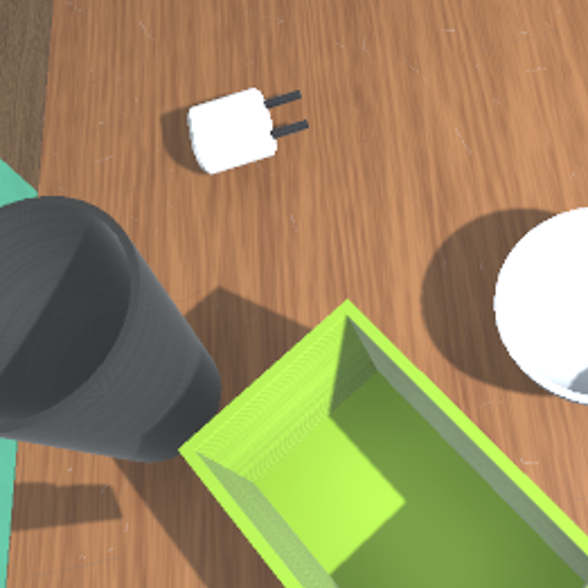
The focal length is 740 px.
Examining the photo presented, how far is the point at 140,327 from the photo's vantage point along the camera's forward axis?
243mm

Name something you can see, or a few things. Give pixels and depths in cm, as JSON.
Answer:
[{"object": "charger", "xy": [237, 129], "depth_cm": 36.2}, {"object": "cup", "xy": [50, 330], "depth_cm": 31.4}, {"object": "bin", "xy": [397, 521], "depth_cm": 28.2}]

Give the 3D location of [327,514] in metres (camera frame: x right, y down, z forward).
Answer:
(0.014, 0.089, 0.291)

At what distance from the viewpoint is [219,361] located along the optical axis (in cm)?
33.8

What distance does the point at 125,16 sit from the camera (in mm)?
449

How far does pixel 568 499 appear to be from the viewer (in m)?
0.269

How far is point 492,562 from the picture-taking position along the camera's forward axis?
0.870ft

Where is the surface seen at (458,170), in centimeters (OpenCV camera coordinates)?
(7.8, -5.8, 34.5)

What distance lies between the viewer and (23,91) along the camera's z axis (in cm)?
167.7

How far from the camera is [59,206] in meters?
0.267

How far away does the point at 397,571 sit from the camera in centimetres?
27.4
